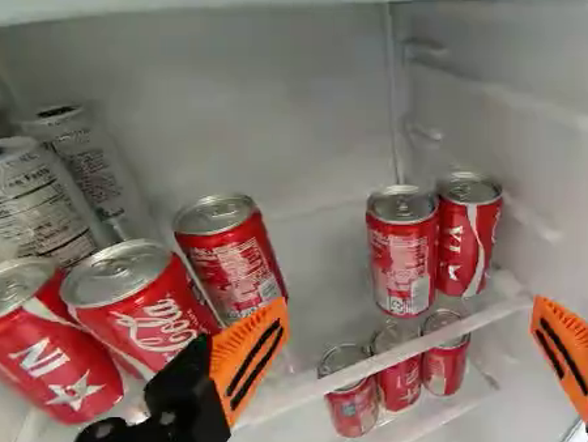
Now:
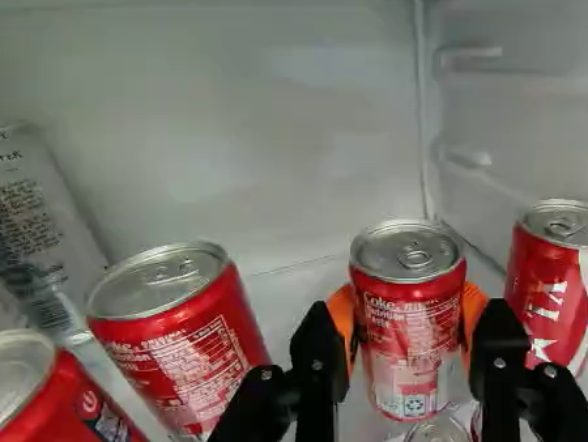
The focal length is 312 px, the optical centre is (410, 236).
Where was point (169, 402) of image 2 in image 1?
[224, 287]
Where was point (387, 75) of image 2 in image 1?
[363, 62]
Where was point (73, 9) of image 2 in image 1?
[116, 13]
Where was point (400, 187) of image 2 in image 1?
[375, 154]
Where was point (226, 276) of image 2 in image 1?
[256, 214]
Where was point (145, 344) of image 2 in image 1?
[214, 250]
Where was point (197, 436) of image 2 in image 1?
[239, 311]
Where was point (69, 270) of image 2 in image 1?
[128, 213]
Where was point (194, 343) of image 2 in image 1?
[240, 251]
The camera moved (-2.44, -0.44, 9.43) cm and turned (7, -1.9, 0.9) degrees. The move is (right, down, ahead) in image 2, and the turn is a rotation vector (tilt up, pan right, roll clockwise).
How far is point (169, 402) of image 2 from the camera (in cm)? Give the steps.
Match in image 1: (224, 287)
Lens distortion: small
Corrected for the turn = (224, 287) rotated by (-7, 1.9, -0.9) degrees = (234, 329)
Shift in y = 329 - 402 = -73 px
Pixels from centre = 329 - 236 = 93 px
Depth = (focal length * move down - pixels from centre * move ahead) / shift = (312 * (-0.44) - 93 * 9.43) / (-73) = (-137.28 - 876.99) / (-73) = -1014.27 / (-73) = 13.9 cm
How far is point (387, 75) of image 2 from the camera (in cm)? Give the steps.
Match in image 1: (363, 62)
Lens distortion: small
Corrected for the turn = (363, 62) rotated by (-7, 1.9, -0.9) degrees = (374, 110)
Shift in y = 110 - 75 = 35 px
Pixels from centre = 110 - 236 = -126 px
Depth = (focal length * move down - pixels from centre * move ahead) / shift = (312 * (-0.44) - (-126) * 9.43) / 35 = (-137.28 - (-1188.18)) / 35 = 1050.9 / 35 = 30.0 cm
